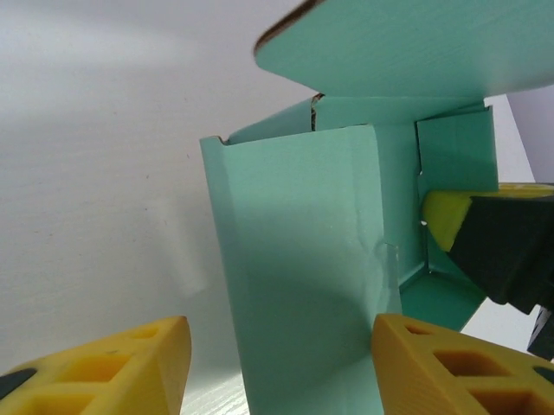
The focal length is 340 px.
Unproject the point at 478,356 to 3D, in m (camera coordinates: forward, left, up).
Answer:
(0.069, -0.042, -0.031)

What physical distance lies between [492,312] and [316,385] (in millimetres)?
308

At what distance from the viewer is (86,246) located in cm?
11.4

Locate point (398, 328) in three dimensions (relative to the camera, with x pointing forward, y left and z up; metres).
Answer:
(0.080, -0.029, -0.029)

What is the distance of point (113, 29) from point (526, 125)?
26.70 inches

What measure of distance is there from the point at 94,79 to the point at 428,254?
19.4 centimetres

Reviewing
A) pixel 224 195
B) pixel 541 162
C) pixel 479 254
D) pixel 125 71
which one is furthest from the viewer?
pixel 541 162

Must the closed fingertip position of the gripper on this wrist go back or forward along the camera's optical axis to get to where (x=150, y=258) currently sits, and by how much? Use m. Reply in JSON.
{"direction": "forward", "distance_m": 0.034}

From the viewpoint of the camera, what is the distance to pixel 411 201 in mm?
193

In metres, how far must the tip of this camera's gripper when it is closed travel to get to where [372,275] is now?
0.030

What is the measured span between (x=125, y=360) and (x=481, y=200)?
0.519 feet

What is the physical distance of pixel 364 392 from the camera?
0.096 meters

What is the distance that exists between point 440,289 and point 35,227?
0.191 metres

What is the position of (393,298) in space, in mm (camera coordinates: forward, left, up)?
(99, -35, -27)

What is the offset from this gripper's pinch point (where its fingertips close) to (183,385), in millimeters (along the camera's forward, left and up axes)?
(-2, 26, -13)

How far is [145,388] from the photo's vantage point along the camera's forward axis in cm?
6.6

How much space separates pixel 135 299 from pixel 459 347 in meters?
0.101

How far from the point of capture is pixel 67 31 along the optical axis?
0.413 feet

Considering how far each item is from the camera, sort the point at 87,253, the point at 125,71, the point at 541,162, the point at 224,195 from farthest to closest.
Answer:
the point at 541,162 → the point at 125,71 → the point at 87,253 → the point at 224,195

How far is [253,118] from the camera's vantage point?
0.177 metres

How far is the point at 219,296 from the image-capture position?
0.142 m

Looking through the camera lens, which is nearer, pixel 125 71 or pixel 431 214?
pixel 125 71

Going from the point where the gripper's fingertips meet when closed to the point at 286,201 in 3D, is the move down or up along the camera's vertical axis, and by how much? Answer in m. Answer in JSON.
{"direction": "up", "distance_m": 0.036}

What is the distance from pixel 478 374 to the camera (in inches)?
2.76

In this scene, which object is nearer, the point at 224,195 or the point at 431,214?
the point at 224,195

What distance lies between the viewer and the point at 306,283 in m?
0.088

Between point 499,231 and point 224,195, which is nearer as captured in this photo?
point 224,195
